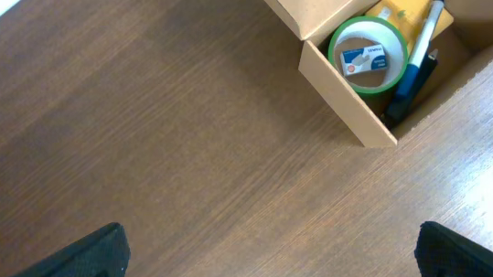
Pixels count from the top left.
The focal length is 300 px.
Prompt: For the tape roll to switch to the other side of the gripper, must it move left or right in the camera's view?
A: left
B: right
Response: A: left

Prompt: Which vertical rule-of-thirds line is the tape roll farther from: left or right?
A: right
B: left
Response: B: left

